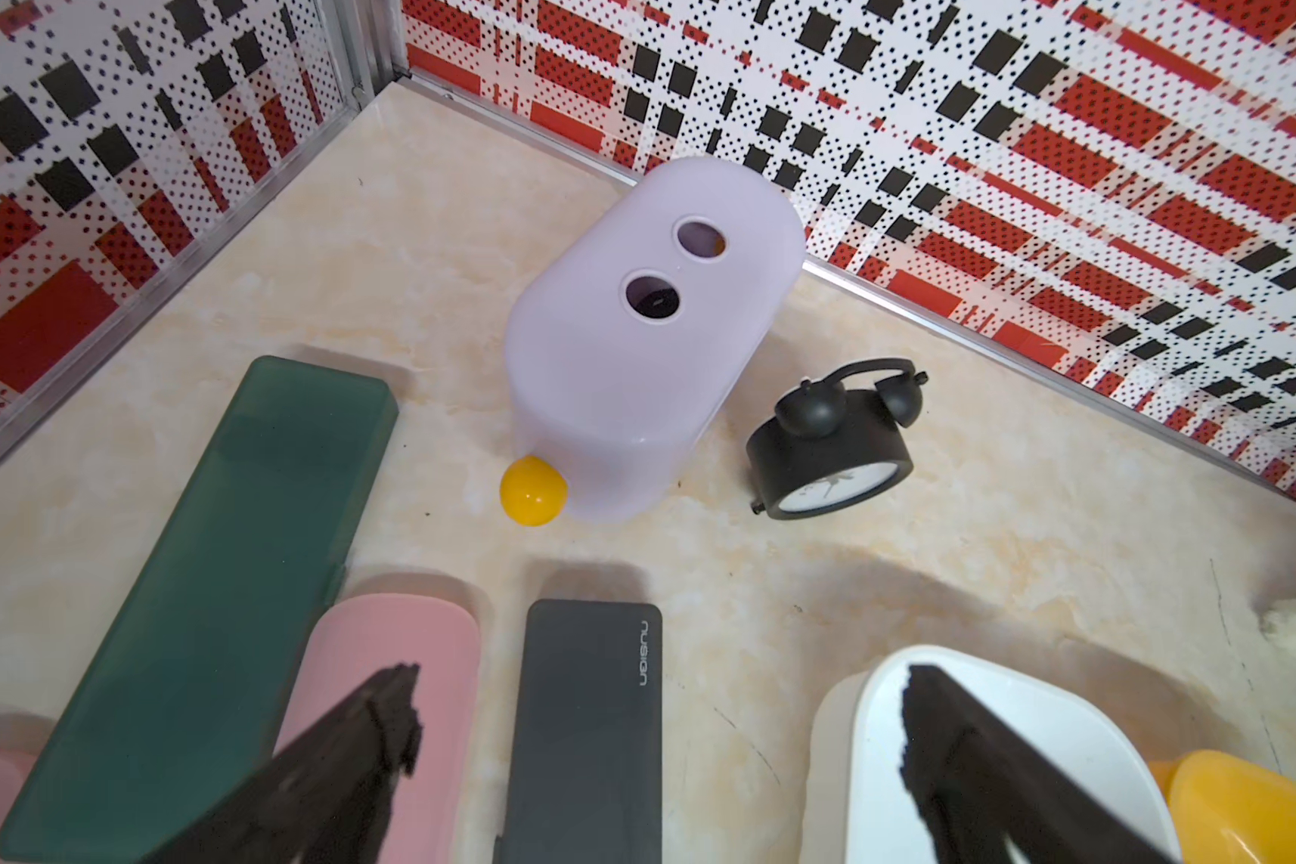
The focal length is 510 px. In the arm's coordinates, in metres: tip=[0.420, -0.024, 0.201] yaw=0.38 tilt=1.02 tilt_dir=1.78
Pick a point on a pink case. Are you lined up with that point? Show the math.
Pink case: at (376, 632)
Where the gripper would land, going straight down: (559, 709)
Offset right in the image: about -0.087 m
Offset up in the image: about 0.029 m
Image right, in the arm's axes = (cos(yaw), sin(yaw)) = (cos(0.38), sin(0.38)) = (0.929, 0.371)
Image up, in the arm's axes = (-sin(yaw), cos(yaw)) = (-0.371, 0.929)
Move = offset right * image right + offset up * image up = -0.087 * (0.929, 0.371) + 0.029 * (-0.371, 0.929) = (-0.092, -0.005) m
Target = tip + move = (0.420, -0.024) + (-0.092, -0.005) = (0.328, -0.029) m
Distance to move = sqrt((-0.092)^2 + (-0.005)^2) = 0.092 m
Lined up (within 0.02 m)? 0.092 >= 0.02, so no
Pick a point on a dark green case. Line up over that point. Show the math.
Dark green case: at (165, 733)
Where the gripper would land, going straight down: (559, 709)
Offset right in the image: about -0.153 m
Offset up in the image: about -0.008 m
Image right, in the arm's axes = (cos(yaw), sin(yaw)) = (cos(0.38), sin(0.38)) = (0.929, 0.371)
Image up, in the arm's axes = (-sin(yaw), cos(yaw)) = (-0.371, 0.929)
Move = offset right * image right + offset up * image up = -0.153 * (0.929, 0.371) + (-0.008) * (-0.371, 0.929) = (-0.139, -0.064) m
Target = tip + move = (0.420, -0.024) + (-0.139, -0.064) = (0.281, -0.088) m
Distance to move = sqrt((-0.139)^2 + (-0.064)^2) = 0.153 m
Already lined up (within 0.02 m)? 0.153 >= 0.02, so no
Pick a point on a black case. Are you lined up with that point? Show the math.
Black case: at (583, 802)
Where the gripper would land, going straight down: (559, 709)
Offset right in the image: about 0.013 m
Offset up in the image: about -0.033 m
Image right, in the arm's axes = (cos(yaw), sin(yaw)) = (cos(0.38), sin(0.38)) = (0.929, 0.371)
Image up, in the arm's axes = (-sin(yaw), cos(yaw)) = (-0.371, 0.929)
Move = offset right * image right + offset up * image up = 0.013 * (0.929, 0.371) + (-0.033) * (-0.371, 0.929) = (0.024, -0.026) m
Target = tip + move = (0.420, -0.024) + (0.024, -0.026) = (0.444, -0.050) m
Distance to move = sqrt(0.024^2 + (-0.026)^2) = 0.035 m
Lined up (within 0.02 m)? 0.035 >= 0.02, so no
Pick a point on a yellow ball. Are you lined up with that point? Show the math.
Yellow ball: at (533, 487)
Where the gripper would land, going straight down: (559, 709)
Offset right in the image: about -0.023 m
Offset up in the image: about 0.082 m
Image right, in the arm's axes = (cos(yaw), sin(yaw)) = (cos(0.38), sin(0.38)) = (0.929, 0.371)
Image up, in the arm's axes = (-sin(yaw), cos(yaw)) = (-0.371, 0.929)
Move = offset right * image right + offset up * image up = -0.023 * (0.929, 0.371) + 0.082 * (-0.371, 0.929) = (-0.052, 0.068) m
Target = tip + move = (0.420, -0.024) + (-0.052, 0.068) = (0.368, 0.044) m
Distance to move = sqrt((-0.052)^2 + 0.068^2) = 0.086 m
Lined up (within 0.02 m)? 0.086 >= 0.02, so no
